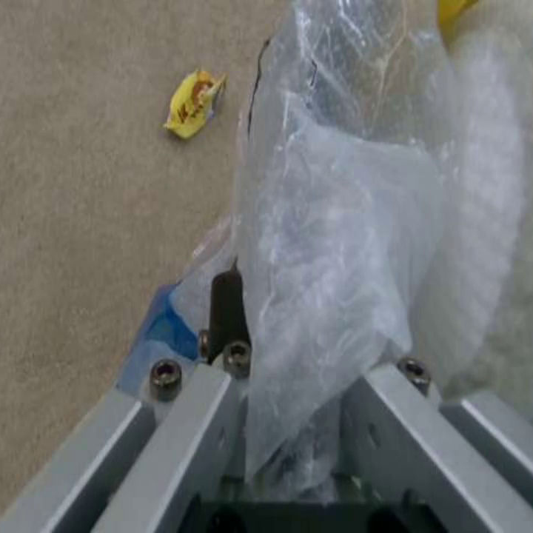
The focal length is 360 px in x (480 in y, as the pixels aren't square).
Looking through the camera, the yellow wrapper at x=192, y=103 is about 47.7 cm away.
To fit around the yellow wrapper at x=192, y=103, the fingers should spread 5.7 cm.
